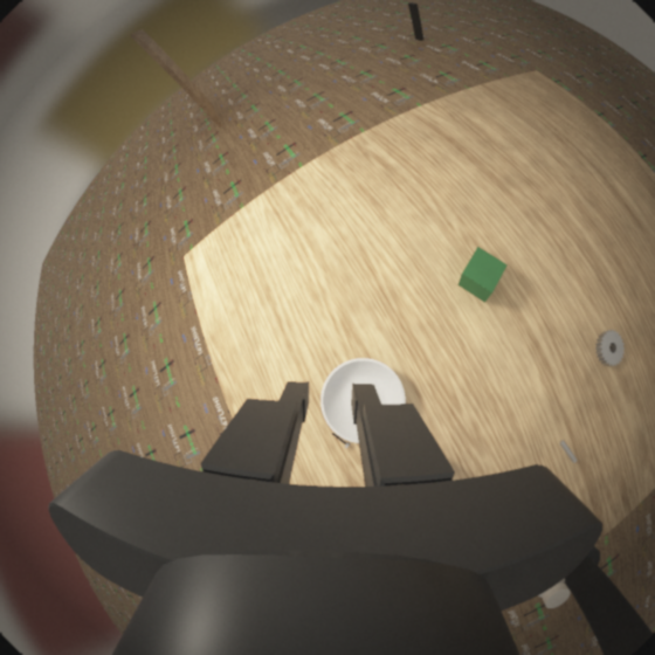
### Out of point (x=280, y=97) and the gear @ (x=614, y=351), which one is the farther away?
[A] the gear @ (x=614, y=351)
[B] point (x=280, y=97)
B

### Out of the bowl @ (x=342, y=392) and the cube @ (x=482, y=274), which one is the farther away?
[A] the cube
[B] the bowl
B

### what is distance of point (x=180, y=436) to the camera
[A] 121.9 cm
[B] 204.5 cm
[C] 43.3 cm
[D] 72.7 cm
A

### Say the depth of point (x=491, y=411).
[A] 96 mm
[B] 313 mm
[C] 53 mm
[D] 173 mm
B

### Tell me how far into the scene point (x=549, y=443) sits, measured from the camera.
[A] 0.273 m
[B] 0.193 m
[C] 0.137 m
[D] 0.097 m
A

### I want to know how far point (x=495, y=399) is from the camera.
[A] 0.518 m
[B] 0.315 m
B

